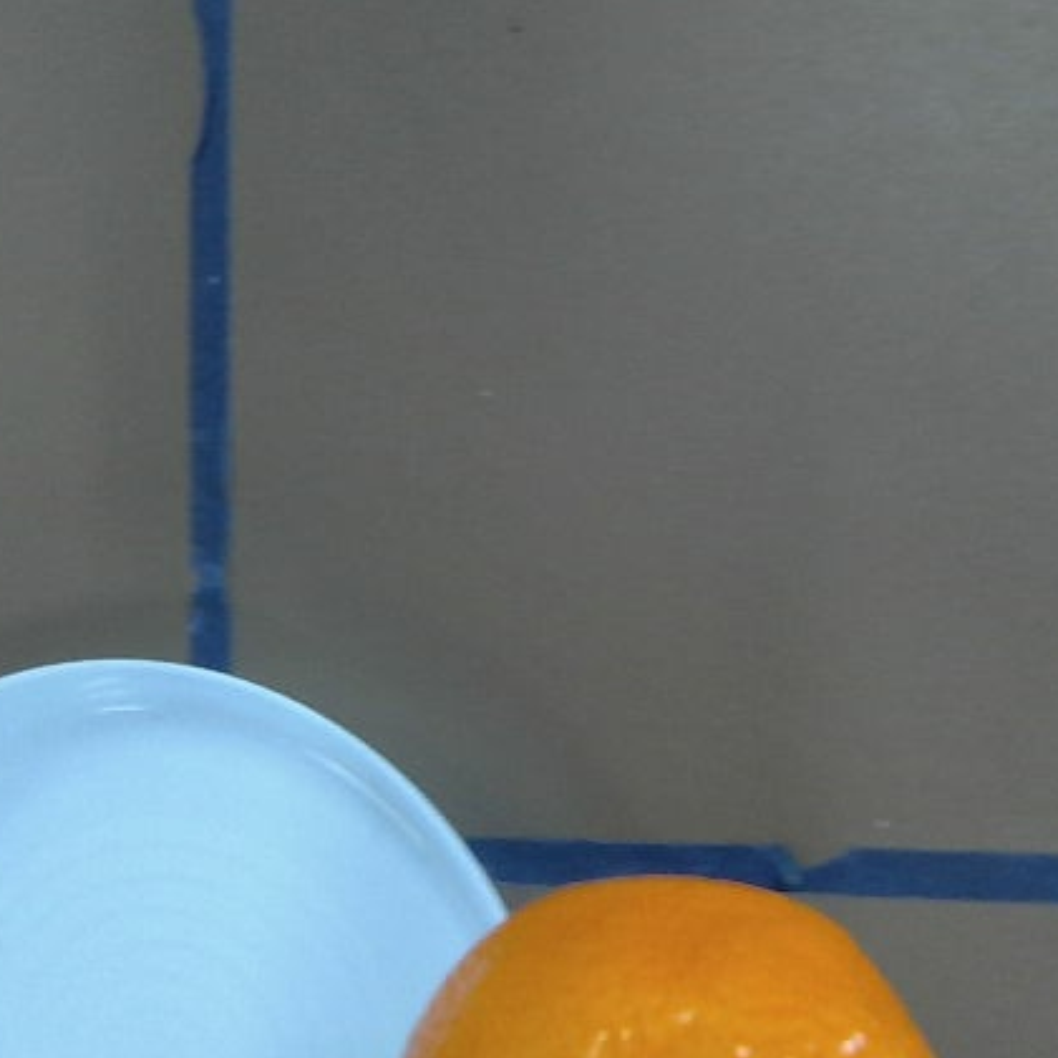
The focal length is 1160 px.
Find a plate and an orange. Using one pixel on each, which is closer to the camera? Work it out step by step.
Plate: at (109, 880), depth: about 26.1 cm
Orange: at (625, 988), depth: about 14.1 cm
Comparison: 14.1 < 26.1
Closer to the camera: orange
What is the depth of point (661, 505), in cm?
25.7
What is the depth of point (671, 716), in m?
0.253
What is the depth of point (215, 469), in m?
0.273
